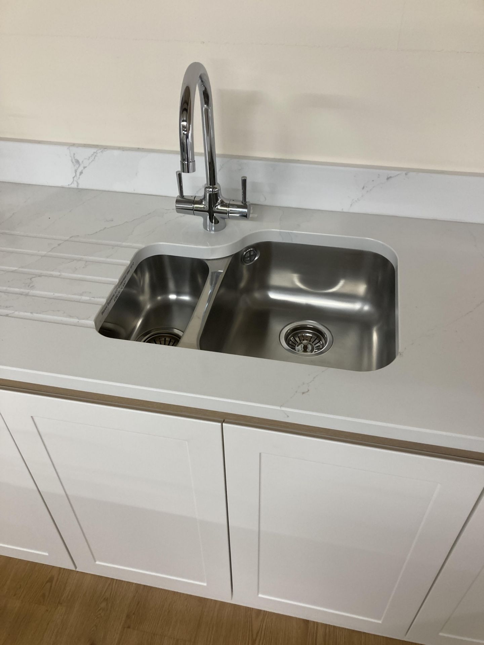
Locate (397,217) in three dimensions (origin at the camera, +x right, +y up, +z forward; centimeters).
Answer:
(37, 25, 119)

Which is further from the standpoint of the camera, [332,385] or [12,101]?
[12,101]

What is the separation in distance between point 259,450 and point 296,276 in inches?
20.2

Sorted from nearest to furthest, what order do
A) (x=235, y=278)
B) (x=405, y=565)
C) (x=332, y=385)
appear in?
(x=332, y=385) < (x=405, y=565) < (x=235, y=278)

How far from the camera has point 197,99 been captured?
4.04 feet

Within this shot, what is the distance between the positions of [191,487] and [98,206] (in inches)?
28.5

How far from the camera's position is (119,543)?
1224 mm

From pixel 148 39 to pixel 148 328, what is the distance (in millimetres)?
639

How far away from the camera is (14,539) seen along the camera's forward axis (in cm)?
133

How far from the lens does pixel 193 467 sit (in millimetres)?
954

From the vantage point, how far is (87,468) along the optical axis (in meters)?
1.04

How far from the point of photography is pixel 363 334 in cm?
116

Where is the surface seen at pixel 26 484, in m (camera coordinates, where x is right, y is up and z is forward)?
(-0.49, -0.36, 1.13)

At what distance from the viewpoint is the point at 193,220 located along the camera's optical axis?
1217 mm

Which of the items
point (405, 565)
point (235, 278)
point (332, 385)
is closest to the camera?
point (332, 385)

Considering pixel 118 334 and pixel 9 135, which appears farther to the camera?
pixel 9 135

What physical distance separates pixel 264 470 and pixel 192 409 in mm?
182

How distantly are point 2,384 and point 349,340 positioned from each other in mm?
734

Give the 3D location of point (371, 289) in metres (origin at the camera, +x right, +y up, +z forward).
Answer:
(0.31, 0.08, 1.21)

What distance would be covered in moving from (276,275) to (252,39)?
52 cm

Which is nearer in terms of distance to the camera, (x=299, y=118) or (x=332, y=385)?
(x=332, y=385)

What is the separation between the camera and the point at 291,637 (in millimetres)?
1344

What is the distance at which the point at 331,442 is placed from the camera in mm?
823
